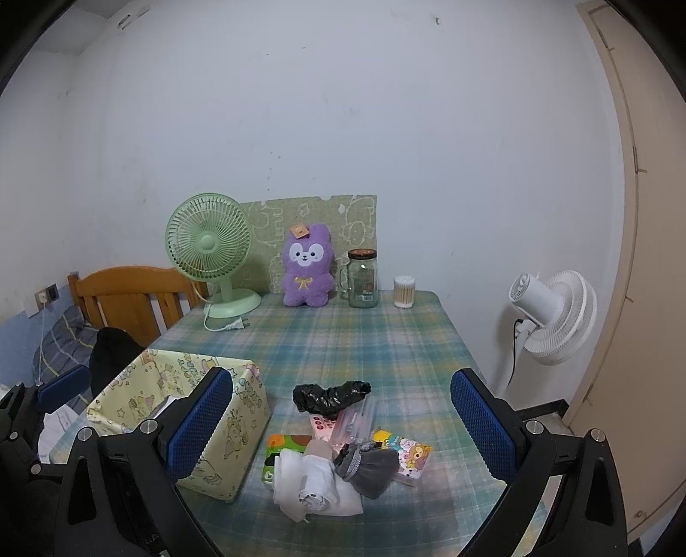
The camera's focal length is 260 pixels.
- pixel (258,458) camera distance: 27.0 cm
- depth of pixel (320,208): 70.8 cm
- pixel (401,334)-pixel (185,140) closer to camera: pixel (401,334)
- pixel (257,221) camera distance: 73.1 cm
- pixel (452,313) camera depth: 79.2 cm
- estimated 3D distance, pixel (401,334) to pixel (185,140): 85.4 cm
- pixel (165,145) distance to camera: 63.2 cm
